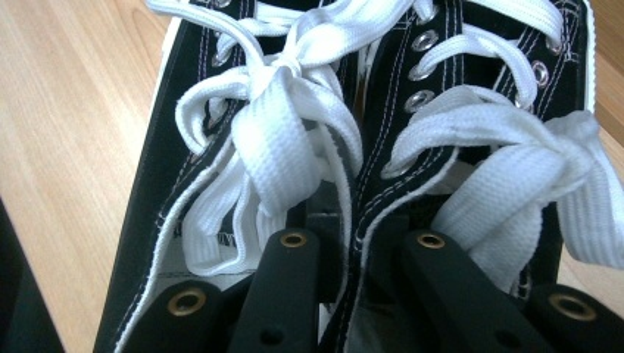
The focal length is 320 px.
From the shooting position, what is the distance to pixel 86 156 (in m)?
0.192

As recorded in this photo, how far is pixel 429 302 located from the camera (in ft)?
0.199

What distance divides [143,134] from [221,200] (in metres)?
0.117

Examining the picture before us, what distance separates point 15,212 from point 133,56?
0.117 m

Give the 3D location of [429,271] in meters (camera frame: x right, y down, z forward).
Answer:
(0.024, 0.019, 0.065)

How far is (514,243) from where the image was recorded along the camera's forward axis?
0.081 meters

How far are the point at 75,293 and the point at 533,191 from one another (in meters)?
0.216

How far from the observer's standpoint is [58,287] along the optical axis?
0.577 ft

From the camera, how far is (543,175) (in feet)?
0.250

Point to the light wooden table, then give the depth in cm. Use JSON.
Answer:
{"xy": [66, 147], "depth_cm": 19.5}

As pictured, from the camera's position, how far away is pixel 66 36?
0.213 m

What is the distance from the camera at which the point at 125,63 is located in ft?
0.671

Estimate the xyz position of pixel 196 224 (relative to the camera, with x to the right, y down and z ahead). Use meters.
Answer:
(-0.039, 0.016, 0.108)

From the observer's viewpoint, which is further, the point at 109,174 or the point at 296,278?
the point at 109,174

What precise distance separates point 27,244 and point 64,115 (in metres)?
0.080

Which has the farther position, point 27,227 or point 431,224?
point 27,227

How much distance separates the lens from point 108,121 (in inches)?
7.73

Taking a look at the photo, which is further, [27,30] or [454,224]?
[27,30]
